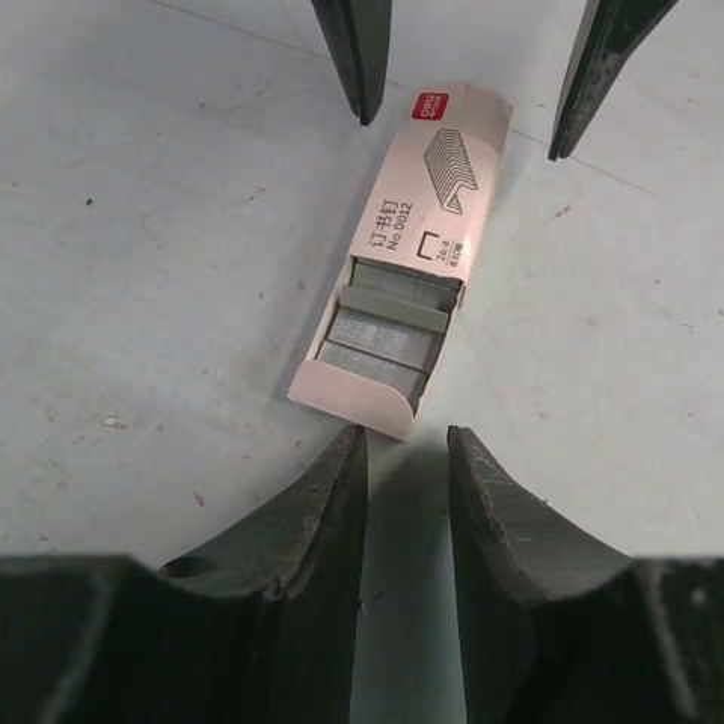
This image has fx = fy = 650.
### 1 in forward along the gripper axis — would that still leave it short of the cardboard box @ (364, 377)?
no

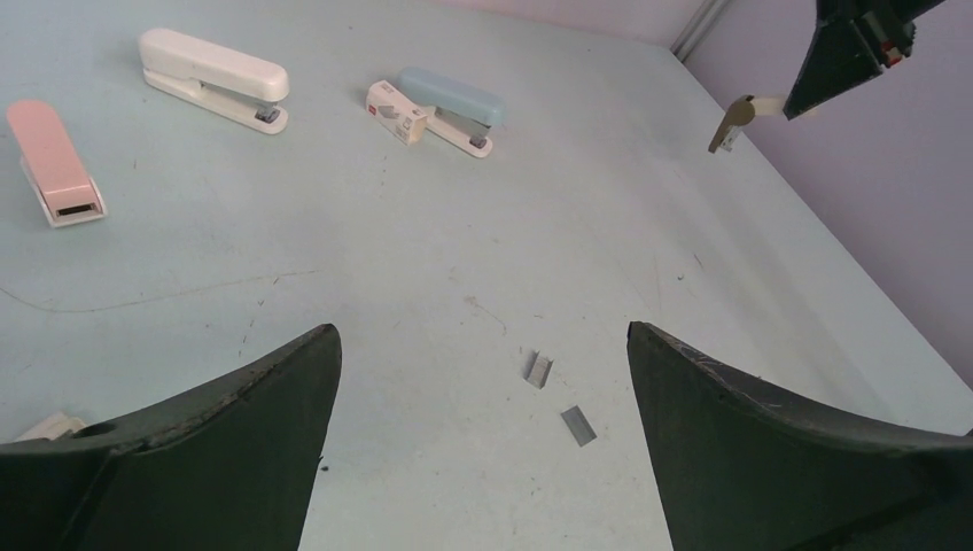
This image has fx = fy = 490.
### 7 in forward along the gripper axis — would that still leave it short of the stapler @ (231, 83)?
yes

